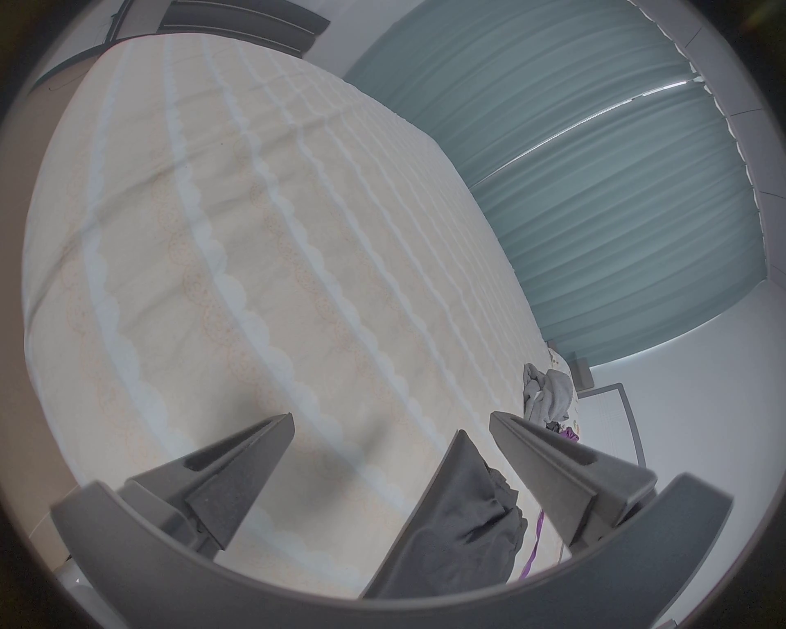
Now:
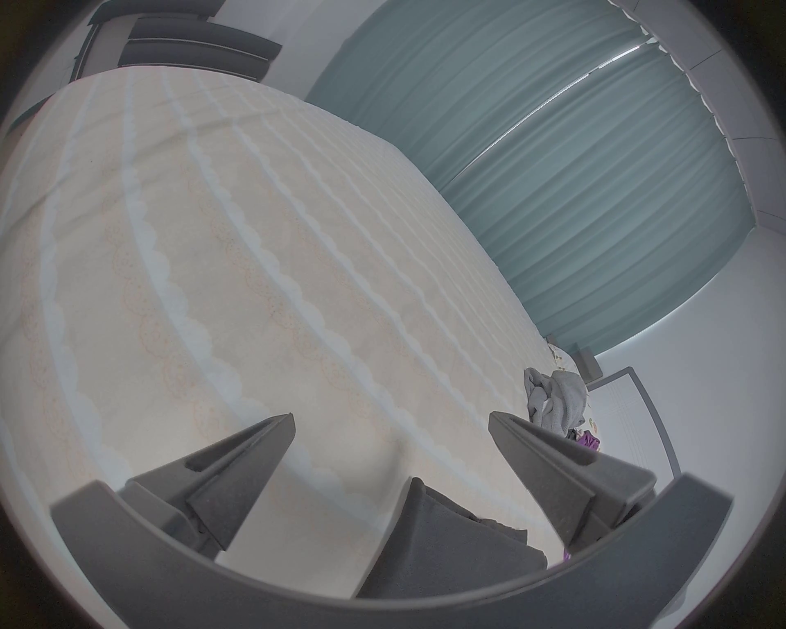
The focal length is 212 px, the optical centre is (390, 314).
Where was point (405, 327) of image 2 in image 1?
[452, 317]
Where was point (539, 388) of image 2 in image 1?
[534, 381]
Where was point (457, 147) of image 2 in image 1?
[491, 150]
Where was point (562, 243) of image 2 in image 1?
[576, 257]
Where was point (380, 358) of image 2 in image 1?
[439, 336]
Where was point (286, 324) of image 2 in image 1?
[394, 307]
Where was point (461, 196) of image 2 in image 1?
[488, 197]
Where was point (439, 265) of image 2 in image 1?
[471, 268]
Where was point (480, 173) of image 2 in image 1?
[510, 178]
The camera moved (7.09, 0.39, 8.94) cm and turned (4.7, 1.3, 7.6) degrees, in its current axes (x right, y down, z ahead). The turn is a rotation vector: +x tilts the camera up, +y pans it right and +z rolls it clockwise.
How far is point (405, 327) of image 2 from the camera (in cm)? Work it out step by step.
Match in image 1: (452, 317)
Lens distortion: small
Without the rotation = (452, 317) rotated by (-4.7, -1.3, -7.6) degrees = (448, 326)
Disparity in x = 448 - 405 = 43 px
Pixels from centre = 448 - 390 = 58 px
Depth = (focal length * move right - pixels from centre * move ahead) / disparity = (212 * 7.09 - 58 * 8.94) / 43 = (1503.08 - 518.52) / 43 = 984.56 / 43 = 22.9 cm
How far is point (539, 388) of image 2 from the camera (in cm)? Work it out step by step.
Match in image 1: (534, 381)
Lens distortion: too large to triangulate
Estimated depth ≈ 41.8 cm
